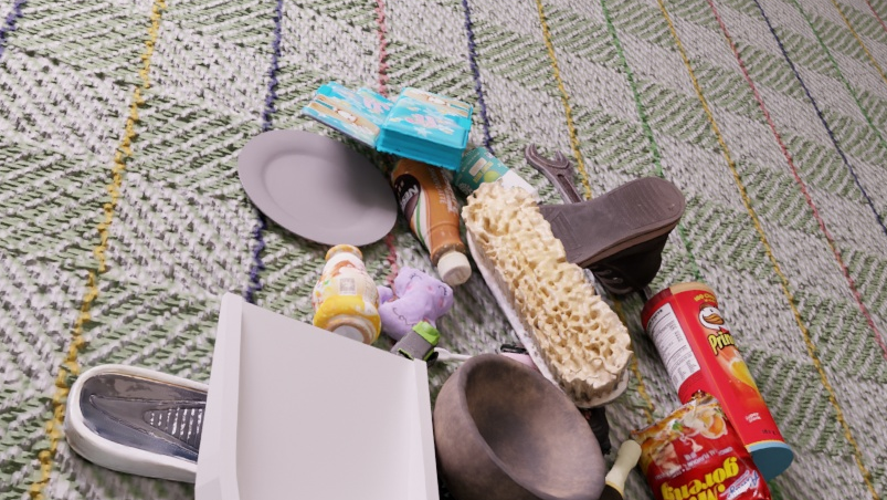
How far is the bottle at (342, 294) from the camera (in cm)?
94.6
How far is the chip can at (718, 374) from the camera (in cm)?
106.9
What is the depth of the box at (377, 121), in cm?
115.7
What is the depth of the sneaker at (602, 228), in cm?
113.3
